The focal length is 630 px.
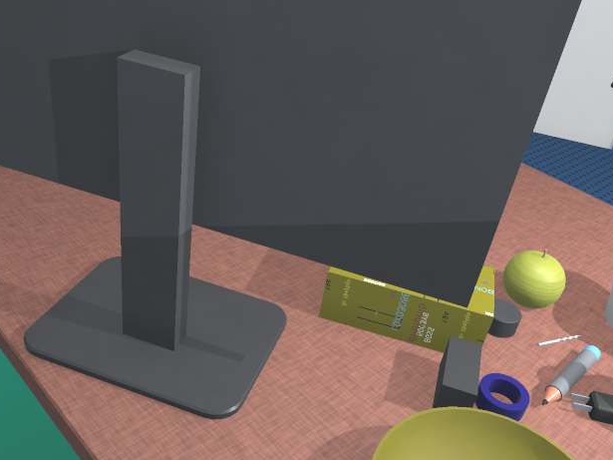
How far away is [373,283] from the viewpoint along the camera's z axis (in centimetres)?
64.5

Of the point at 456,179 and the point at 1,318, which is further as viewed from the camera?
the point at 1,318

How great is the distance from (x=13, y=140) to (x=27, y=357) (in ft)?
0.65

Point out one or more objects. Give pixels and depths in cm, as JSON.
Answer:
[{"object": "block", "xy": [458, 374], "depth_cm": 58.1}, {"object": "monitor", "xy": [242, 123], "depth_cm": 48.8}, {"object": "marker", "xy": [571, 374], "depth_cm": 63.9}]

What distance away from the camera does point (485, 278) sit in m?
0.68

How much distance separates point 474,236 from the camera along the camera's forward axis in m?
0.47

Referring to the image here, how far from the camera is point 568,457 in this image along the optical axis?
1.672ft

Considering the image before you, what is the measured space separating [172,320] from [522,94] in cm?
35.5

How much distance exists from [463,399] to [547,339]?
196 mm

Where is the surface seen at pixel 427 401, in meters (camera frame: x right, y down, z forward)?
(0.117, 0.166, 0.602)

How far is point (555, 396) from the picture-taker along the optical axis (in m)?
0.61

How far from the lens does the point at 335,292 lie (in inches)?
26.09

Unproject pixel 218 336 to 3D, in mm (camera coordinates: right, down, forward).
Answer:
(-87, 106, 621)

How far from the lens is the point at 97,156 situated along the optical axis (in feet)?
1.79

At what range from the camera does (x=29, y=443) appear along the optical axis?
1.16 m

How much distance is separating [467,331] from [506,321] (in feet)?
0.23
